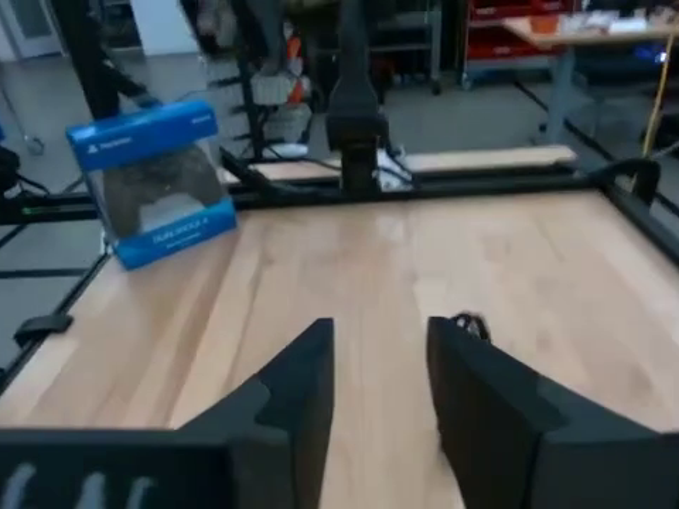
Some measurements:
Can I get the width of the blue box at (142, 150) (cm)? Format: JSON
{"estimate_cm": 15.4}
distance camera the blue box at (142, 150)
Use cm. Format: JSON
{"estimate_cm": 54.9}
